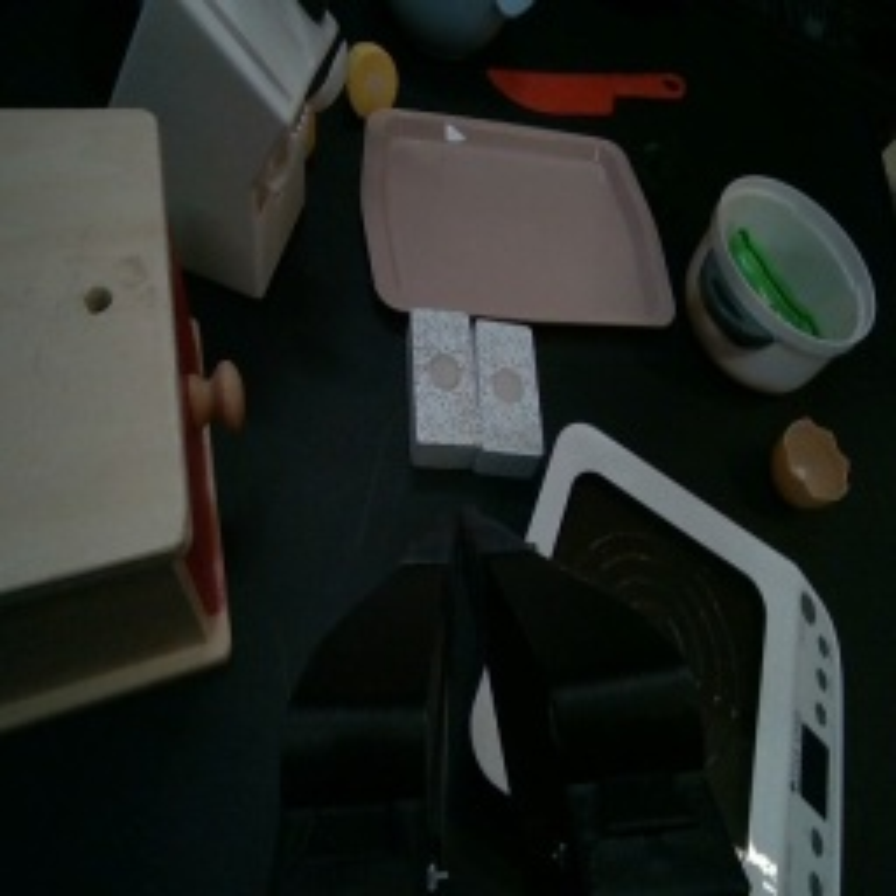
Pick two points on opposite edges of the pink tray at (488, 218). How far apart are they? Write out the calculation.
True size ≈ 24.7 cm
Edge pixels: (363, 206), (655, 232)
Size in pixels = √((655 − 363)² + (232 − 206)²) = 293 px
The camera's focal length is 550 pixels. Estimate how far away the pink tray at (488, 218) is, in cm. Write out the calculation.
Distance = focal length × true size ÷ size in pixels = 550 × 24.7 ÷ 293 = 46.4 cm
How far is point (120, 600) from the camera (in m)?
0.20
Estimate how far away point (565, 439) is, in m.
0.32
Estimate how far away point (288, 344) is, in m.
0.36
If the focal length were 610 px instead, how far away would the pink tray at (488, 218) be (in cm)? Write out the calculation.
Distance = focal length × true size ÷ size in pixels = 610 × 24.7 ÷ 293 = 51.4 cm
